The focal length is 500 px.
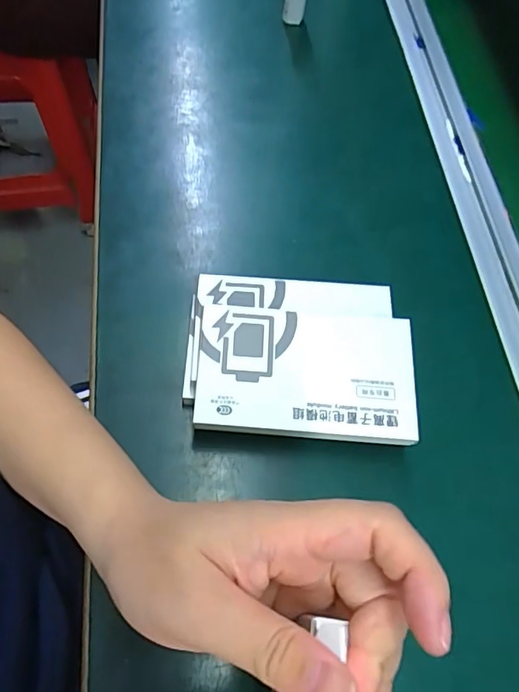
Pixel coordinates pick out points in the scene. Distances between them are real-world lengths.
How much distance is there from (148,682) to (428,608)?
19.4 centimetres

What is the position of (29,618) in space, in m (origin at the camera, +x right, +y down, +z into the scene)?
(-0.135, 0.159, 0.272)

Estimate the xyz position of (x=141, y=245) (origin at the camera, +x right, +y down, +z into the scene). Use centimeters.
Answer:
(-9.5, -8.0, 39.2)

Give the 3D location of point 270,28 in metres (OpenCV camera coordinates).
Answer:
(0.008, -0.318, 0.519)

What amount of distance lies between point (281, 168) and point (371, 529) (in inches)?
14.13

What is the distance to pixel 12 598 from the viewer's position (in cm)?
25.2

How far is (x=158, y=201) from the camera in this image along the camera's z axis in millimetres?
412

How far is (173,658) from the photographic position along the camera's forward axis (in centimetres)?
27.4

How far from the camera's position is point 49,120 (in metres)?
1.045

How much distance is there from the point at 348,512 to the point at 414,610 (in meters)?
0.034

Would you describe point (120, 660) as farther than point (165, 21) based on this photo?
No

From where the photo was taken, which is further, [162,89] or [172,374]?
[162,89]

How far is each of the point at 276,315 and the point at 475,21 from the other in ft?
2.627

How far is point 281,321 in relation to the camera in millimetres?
330

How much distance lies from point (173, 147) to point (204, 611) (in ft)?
1.269

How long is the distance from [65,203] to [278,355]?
1015mm

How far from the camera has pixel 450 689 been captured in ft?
0.932

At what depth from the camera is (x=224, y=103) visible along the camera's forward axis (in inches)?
18.41

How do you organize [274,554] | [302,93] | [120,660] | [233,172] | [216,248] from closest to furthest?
[274,554] → [120,660] → [216,248] → [233,172] → [302,93]

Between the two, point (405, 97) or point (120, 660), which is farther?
point (405, 97)

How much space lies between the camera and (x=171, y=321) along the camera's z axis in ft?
1.206

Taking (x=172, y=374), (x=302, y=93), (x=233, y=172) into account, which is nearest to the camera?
(x=172, y=374)

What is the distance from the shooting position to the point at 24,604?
267mm
